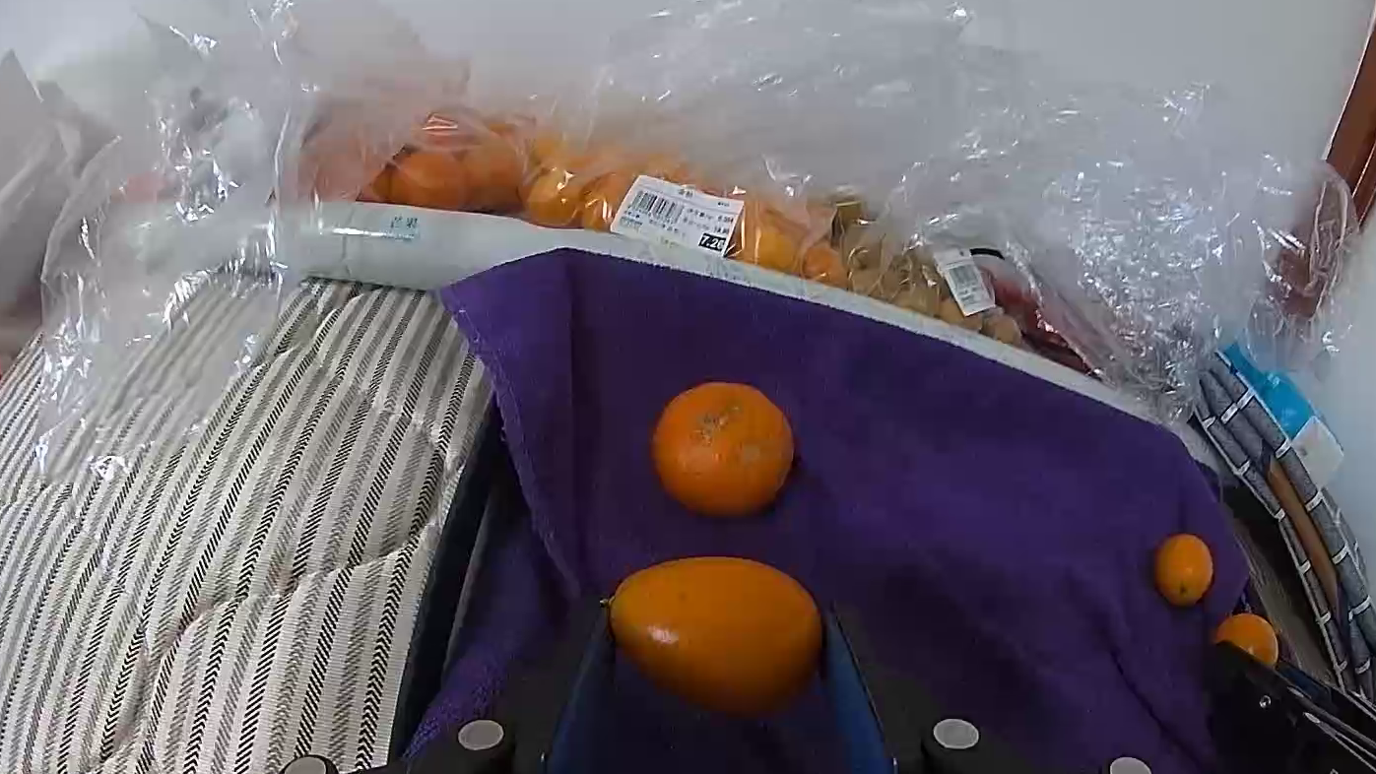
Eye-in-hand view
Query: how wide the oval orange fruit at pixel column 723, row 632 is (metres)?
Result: Roughly 0.040m.
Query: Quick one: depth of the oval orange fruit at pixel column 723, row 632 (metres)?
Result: 0.106m from the camera.
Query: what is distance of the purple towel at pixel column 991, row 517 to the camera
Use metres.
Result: 0.213m.
